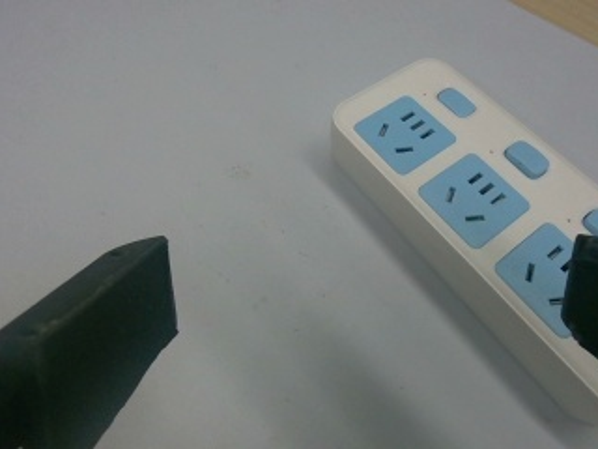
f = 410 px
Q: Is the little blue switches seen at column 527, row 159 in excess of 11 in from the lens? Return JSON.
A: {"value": false}
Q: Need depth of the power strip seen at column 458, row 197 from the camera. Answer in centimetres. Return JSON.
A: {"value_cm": 15.8}
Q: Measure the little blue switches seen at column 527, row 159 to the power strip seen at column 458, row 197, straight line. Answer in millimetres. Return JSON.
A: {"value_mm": 36}
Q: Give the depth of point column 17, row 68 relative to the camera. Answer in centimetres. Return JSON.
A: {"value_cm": 24.8}
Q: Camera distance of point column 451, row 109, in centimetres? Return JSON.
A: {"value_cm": 17.9}
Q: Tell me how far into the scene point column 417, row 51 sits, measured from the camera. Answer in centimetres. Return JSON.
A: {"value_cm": 24.3}
